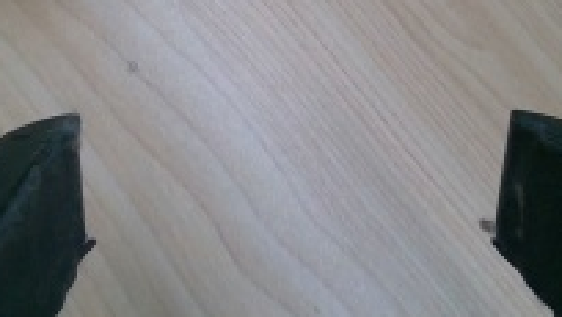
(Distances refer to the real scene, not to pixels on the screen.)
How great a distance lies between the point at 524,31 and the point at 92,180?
177 mm

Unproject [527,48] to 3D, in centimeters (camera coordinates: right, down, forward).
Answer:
(9.6, -4.4, 23.9)

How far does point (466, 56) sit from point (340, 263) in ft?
0.319

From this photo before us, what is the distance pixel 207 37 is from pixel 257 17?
20 mm

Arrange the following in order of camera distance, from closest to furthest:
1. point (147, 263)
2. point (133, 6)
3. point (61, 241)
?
point (61, 241), point (147, 263), point (133, 6)

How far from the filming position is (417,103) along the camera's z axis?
214 mm

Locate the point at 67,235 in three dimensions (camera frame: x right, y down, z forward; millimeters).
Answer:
(-32, 11, 88)

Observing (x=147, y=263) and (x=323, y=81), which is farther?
(x=323, y=81)

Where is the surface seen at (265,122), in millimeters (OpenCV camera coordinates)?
(-5, -12, 194)

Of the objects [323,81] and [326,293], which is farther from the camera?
[323,81]

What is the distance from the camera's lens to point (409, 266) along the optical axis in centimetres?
19.1

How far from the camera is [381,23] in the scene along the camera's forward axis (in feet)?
0.728

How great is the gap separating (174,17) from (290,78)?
4.4 centimetres

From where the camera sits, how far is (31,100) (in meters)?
0.173

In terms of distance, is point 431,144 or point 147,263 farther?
point 431,144

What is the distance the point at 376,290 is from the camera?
0.186 m

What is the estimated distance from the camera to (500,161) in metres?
0.215

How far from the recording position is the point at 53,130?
0.285 ft

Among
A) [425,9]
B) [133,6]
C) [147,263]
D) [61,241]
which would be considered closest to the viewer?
[61,241]

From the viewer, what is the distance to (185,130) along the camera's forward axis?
18.5 cm

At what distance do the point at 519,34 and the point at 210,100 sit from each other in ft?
0.428

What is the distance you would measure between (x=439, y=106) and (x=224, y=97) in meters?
0.078

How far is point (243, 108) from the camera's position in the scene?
193 millimetres
